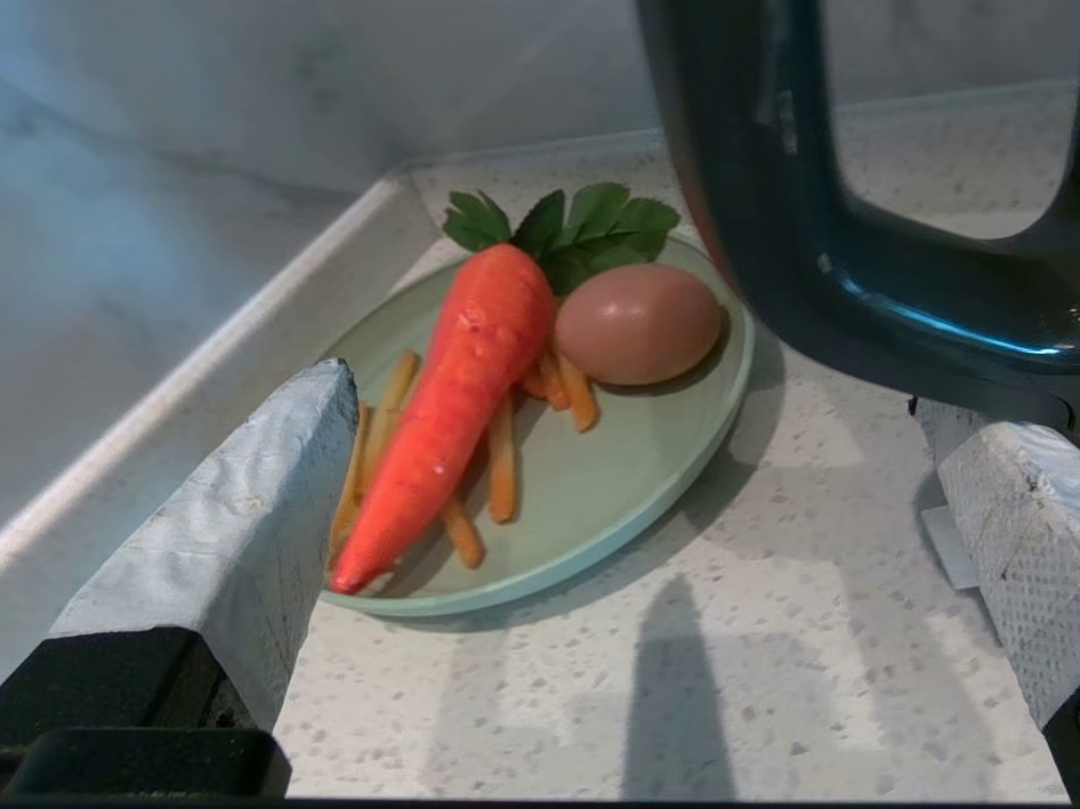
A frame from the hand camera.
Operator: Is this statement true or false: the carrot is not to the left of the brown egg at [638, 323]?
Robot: False.
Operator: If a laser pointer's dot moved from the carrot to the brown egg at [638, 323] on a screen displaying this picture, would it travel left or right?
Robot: Right.
